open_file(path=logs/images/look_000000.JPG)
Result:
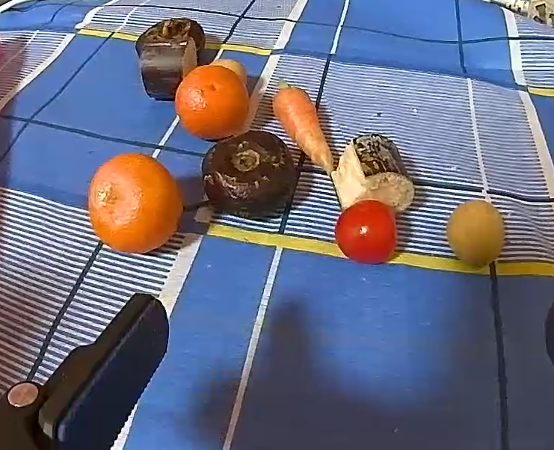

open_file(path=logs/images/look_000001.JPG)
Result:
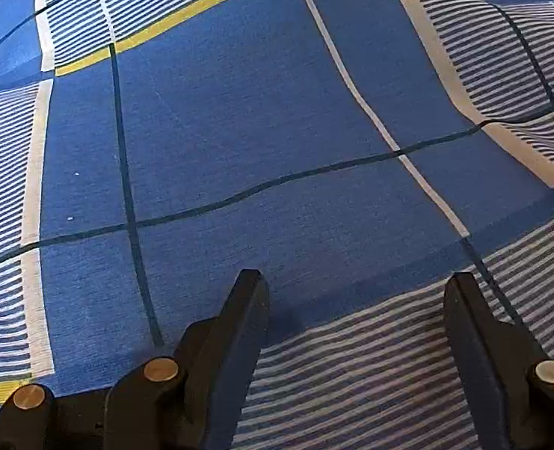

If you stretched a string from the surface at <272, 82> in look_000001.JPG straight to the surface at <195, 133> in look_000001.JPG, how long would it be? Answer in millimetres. 40 millimetres.
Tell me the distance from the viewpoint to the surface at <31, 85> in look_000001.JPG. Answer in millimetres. 200 millimetres.
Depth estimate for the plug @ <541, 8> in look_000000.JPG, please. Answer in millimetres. 317 millimetres.
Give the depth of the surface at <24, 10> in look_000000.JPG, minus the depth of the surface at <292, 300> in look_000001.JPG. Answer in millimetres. 239 millimetres.
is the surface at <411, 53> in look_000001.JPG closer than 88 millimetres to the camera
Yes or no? No.
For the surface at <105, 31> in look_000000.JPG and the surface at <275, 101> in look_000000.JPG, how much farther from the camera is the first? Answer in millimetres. 82 millimetres.
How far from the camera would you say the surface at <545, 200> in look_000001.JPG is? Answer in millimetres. 135 millimetres.
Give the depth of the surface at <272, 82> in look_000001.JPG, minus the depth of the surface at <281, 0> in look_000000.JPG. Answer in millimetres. -174 millimetres.
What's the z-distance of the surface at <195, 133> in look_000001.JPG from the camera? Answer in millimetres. 171 millimetres.
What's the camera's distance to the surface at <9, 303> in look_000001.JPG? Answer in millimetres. 130 millimetres.
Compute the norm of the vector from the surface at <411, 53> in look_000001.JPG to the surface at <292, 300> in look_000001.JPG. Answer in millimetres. 120 millimetres.
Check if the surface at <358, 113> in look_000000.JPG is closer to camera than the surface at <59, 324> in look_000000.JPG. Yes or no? No.
